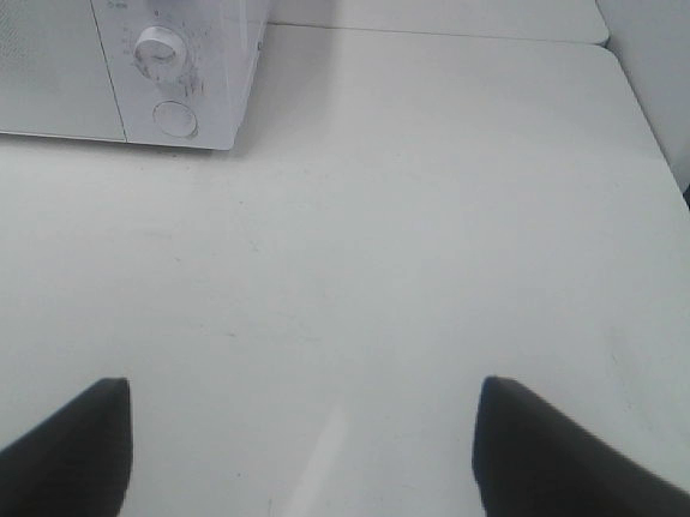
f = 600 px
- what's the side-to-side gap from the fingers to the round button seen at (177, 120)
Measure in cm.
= 9.9 to the left
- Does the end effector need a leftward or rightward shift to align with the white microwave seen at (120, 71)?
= left
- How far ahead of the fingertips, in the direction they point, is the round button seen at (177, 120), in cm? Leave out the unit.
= 40.9
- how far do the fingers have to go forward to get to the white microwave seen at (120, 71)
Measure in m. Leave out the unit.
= 0.392
